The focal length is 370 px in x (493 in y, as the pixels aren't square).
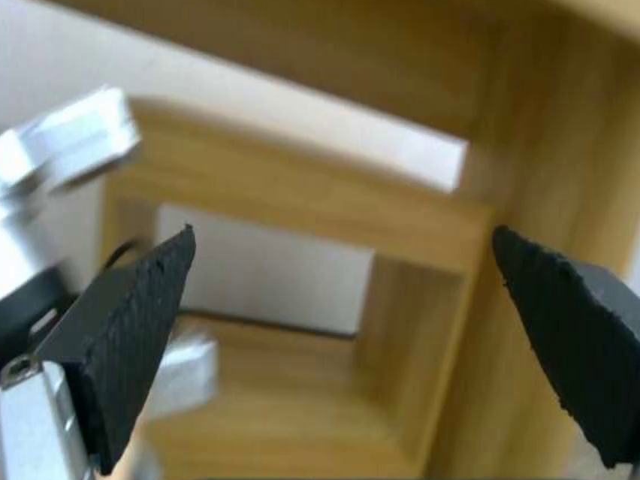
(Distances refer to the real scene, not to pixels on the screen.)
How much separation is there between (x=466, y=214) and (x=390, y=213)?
5.30 inches

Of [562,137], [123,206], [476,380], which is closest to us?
[123,206]

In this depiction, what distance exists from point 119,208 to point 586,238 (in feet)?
2.122

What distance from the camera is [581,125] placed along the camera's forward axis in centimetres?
54.3

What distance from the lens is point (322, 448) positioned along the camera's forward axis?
2.288 feet

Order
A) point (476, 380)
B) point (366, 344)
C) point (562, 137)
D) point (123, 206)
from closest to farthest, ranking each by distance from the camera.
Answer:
1. point (123, 206)
2. point (562, 137)
3. point (476, 380)
4. point (366, 344)

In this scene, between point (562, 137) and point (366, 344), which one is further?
point (366, 344)

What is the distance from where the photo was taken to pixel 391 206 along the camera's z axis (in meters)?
0.576

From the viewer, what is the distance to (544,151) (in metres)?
0.590

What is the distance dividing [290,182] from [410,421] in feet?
1.481

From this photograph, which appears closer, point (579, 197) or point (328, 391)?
point (579, 197)

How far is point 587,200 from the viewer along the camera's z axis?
532mm

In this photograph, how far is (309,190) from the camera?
1.751ft

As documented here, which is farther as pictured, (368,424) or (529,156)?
(368,424)

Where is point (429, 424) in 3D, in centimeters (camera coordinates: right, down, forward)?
(20.7, 26.2, 68.9)

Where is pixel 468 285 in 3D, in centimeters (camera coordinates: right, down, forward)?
(26.2, 6.0, 64.4)

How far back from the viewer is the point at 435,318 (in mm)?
683

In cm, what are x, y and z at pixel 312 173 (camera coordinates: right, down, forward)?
(-1.2, -7.3, 52.6)

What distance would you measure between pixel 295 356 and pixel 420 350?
0.296 meters

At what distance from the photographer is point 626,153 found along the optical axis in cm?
49.7

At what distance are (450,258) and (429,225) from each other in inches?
2.74

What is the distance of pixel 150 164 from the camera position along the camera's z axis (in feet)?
1.518

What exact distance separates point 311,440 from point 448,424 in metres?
0.282
